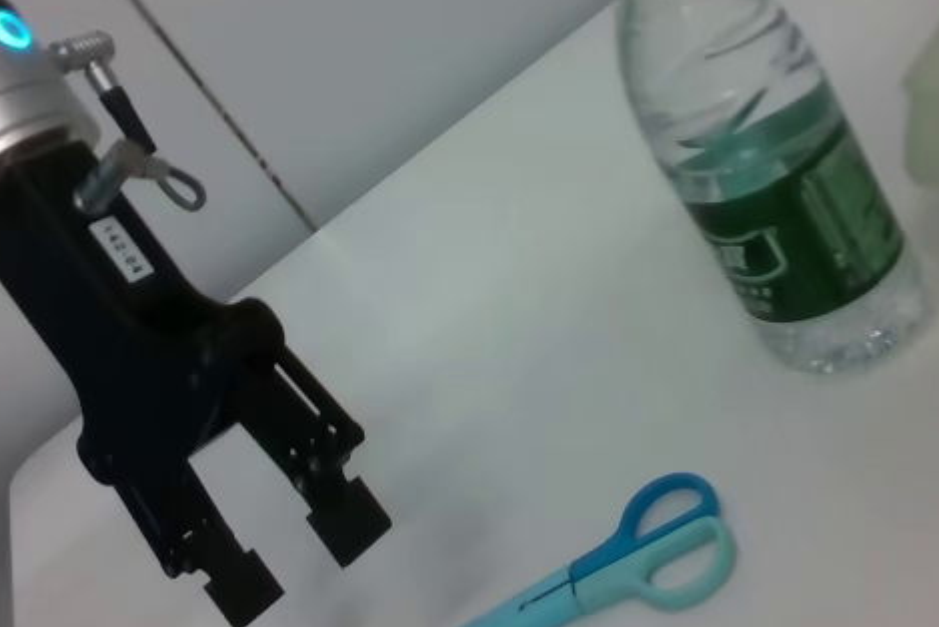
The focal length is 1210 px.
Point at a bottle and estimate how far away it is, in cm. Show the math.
Position in the image: (735, 111)
Opposite edges: (662, 165), (826, 78)
Span in pixels = √((826 - 662)² + (165 - 78)²) = 186 px
Physical span ≈ 5.7 cm
Distance = focal length · physical span / span in pixels = 1210 · 5.7 / 186 = 37.1 cm
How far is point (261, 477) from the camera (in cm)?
59.3
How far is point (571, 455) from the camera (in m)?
0.47
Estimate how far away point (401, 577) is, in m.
0.46
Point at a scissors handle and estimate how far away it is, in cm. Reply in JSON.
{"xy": [625, 581], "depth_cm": 38.6}
